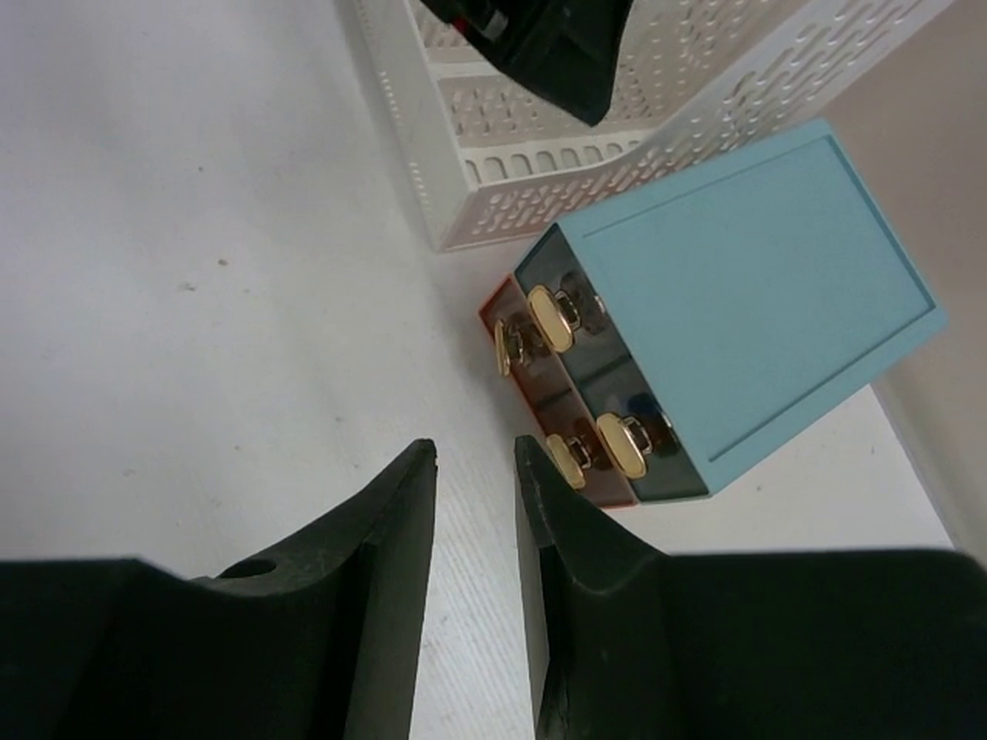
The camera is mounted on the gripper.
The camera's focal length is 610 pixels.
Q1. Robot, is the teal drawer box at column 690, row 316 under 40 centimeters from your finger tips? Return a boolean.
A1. True

